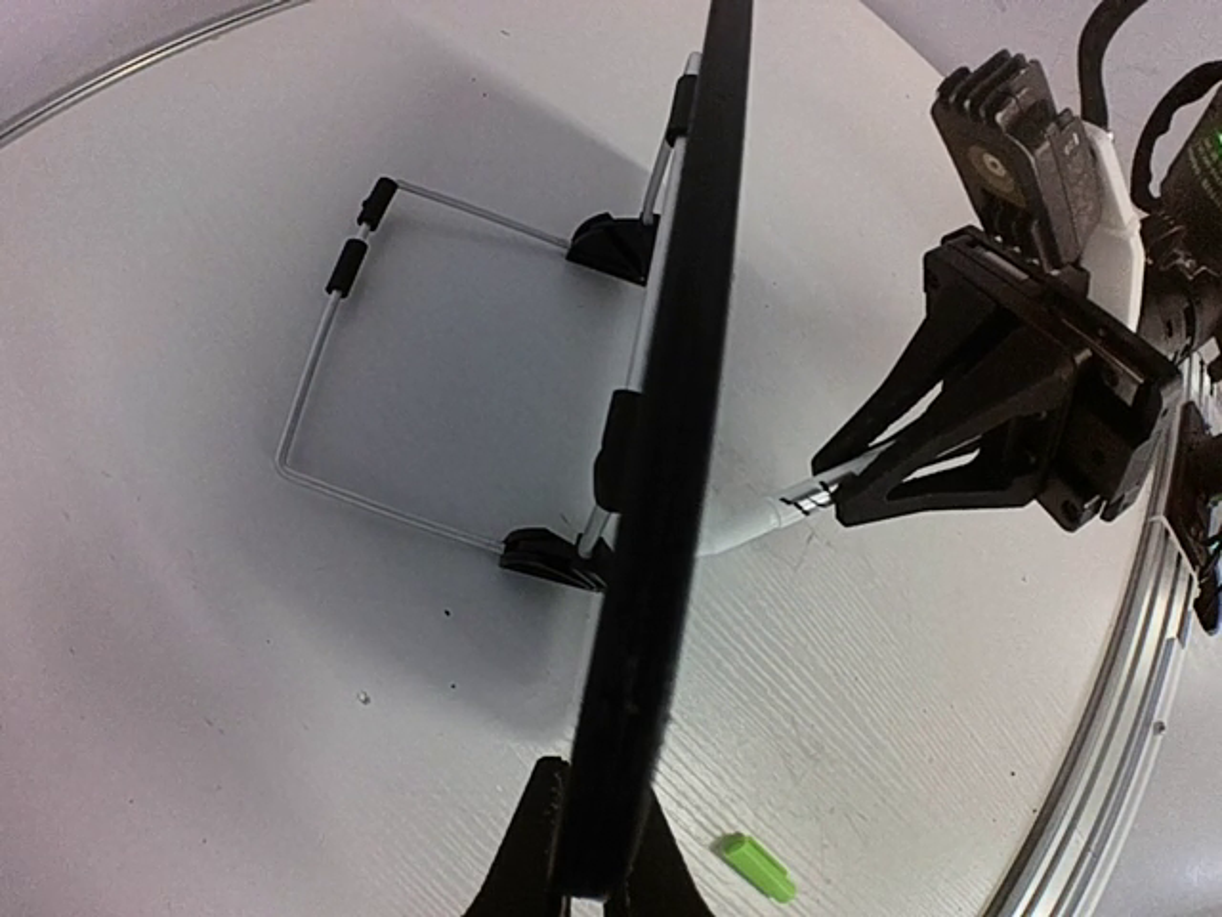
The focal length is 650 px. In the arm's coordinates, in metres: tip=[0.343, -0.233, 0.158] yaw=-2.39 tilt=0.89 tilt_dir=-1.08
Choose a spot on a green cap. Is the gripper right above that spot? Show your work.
Green cap: pixel (739, 851)
Where the gripper would land: (473, 735)
Error right in the image ≈ 0.113 m
Error up in the image ≈ -0.055 m
Image right, in the arm's axes = (cos(yaw), sin(yaw)) = (cos(-2.39), sin(-2.39)) = (-0.731, -0.683)
Image up, in the arm's axes = (-sin(yaw), cos(yaw)) = (0.683, -0.731)
Move = error right × image right + error up × image up = 0.113 × (-0.731, -0.683) + (-0.055) × (0.683, -0.731) = (-0.120, -0.037) m
Goal = tip + move = (0.343, -0.233) + (-0.120, -0.037) = (0.223, -0.270) m
Length of the move = √((-0.120)² + (-0.037)²) = 0.126 m
Lined up (within 0.02 m)? 0.126 ≥ 0.02, so no
